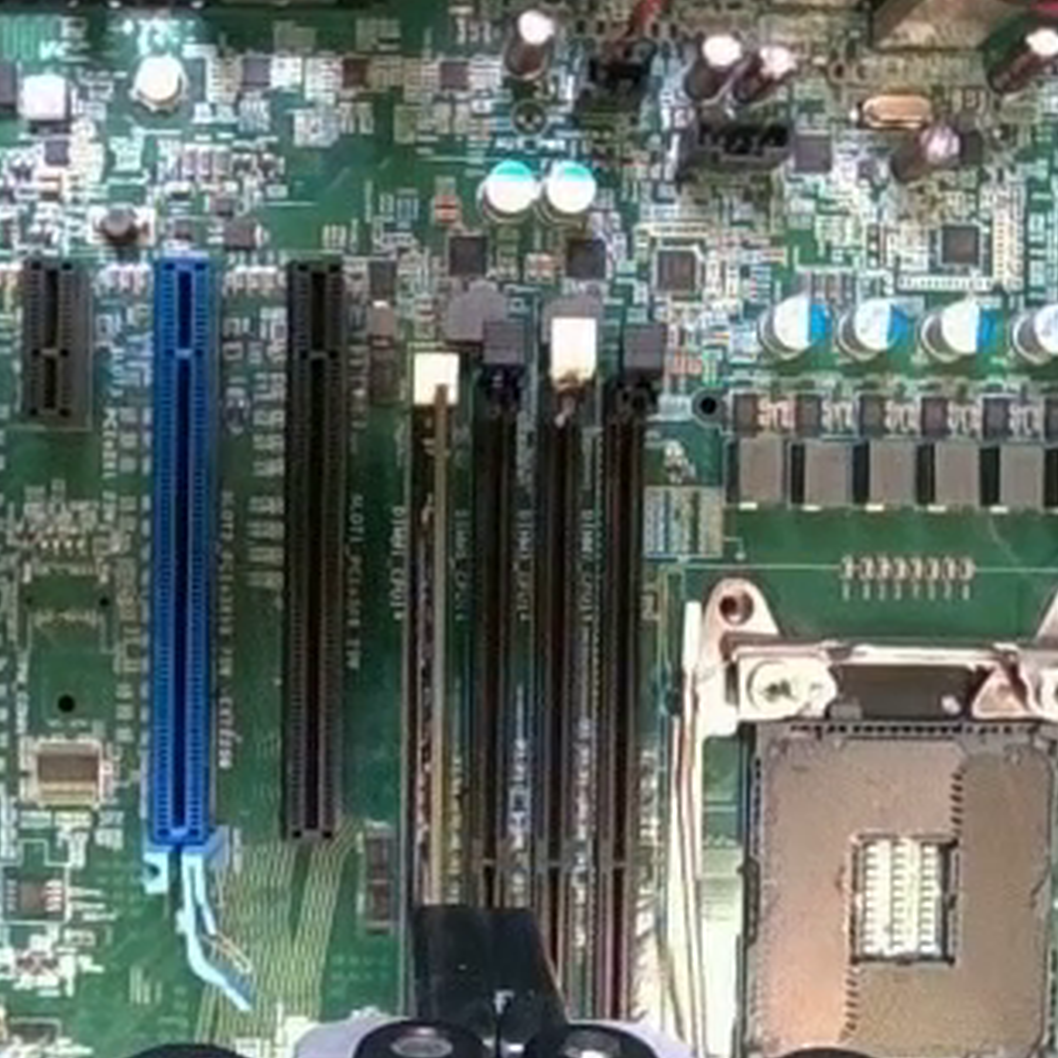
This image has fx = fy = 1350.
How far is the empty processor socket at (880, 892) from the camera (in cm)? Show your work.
Actual size ≈ 4.7 cm
Edges: (762, 887), (1049, 900)
Size in the image = √((1049 − 762)² + (900 − 887)²) = 287 px
Depth = focal length × actual size / size in the image = 1350 × 4.7 / 287 = 22.1 cm
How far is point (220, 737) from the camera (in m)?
0.217
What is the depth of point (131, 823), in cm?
21.8
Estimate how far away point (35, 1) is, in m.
0.215
